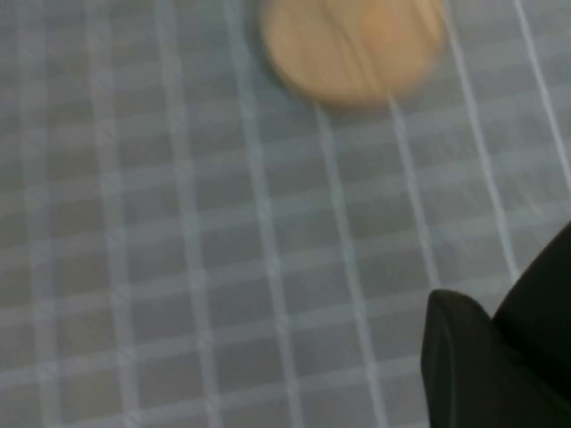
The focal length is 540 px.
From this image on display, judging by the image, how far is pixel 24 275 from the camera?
0.329 metres

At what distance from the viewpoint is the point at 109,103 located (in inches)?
13.68

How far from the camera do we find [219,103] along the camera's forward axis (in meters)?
0.341

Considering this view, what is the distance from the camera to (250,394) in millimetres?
299

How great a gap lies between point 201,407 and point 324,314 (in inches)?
3.35

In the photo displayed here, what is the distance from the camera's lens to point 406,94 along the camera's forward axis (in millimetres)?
328

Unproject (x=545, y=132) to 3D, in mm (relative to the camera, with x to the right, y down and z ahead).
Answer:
(148, -50, 315)

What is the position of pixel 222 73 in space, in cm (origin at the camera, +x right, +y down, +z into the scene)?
(-4.1, -9.3, 34.5)

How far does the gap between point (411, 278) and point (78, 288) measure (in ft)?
0.639

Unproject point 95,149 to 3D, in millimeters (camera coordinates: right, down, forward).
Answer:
(-120, -44, 343)

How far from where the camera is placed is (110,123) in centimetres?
34.5

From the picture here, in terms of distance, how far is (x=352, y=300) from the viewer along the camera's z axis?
0.310 m

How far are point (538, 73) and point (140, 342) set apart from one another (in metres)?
0.278

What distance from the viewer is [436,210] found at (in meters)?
0.314

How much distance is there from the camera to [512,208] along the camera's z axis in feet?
1.012

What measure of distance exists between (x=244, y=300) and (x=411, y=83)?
16.3cm

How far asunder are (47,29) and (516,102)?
0.982 feet

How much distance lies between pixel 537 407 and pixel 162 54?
32.3cm
